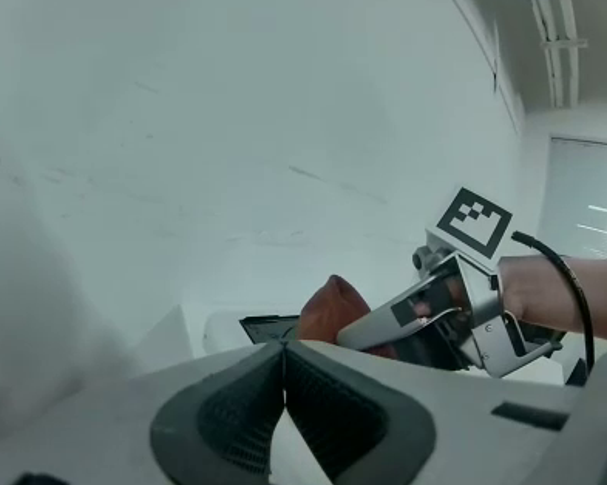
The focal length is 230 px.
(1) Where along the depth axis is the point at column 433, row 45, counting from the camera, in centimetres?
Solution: I'd say 66.2 centimetres.
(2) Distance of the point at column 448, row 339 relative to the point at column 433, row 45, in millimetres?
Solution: 1010 millimetres or so.
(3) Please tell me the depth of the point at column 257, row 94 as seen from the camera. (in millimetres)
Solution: Roughly 387 millimetres from the viewpoint.
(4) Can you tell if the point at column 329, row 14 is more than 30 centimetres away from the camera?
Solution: yes
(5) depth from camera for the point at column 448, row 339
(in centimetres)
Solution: 21.0 centimetres.
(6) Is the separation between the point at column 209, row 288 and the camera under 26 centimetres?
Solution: no
